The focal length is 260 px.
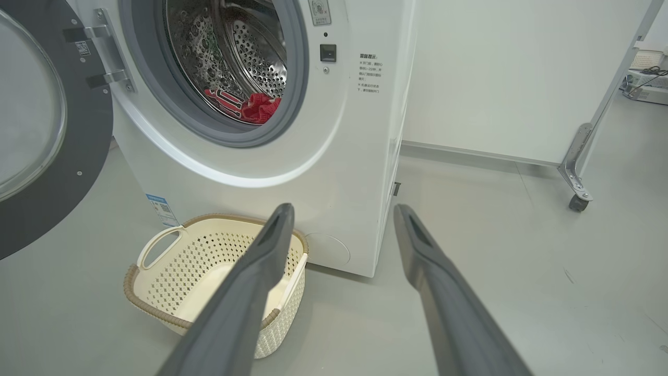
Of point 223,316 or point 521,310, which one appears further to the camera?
point 521,310

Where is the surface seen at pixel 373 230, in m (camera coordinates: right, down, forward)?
(0.068, 0.038, 0.443)

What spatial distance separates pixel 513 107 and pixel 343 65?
73.8 cm

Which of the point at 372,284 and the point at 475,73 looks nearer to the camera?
the point at 372,284

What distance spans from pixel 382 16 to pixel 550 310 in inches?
22.40

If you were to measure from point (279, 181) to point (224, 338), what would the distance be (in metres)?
0.39

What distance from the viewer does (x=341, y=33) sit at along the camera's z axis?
29.1 centimetres

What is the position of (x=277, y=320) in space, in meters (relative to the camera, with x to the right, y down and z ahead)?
(-0.084, 0.169, 0.383)

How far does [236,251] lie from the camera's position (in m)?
0.57

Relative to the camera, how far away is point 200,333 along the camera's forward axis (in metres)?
0.06

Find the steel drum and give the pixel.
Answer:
(251,47)

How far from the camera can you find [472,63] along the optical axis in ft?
2.44

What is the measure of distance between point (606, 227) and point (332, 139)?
2.418 ft

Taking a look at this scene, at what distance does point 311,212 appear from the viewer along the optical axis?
45.9cm

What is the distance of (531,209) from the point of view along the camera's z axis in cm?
71.2

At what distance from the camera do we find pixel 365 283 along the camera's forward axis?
584mm

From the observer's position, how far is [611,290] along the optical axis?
47.3 centimetres

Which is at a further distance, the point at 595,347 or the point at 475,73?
the point at 475,73
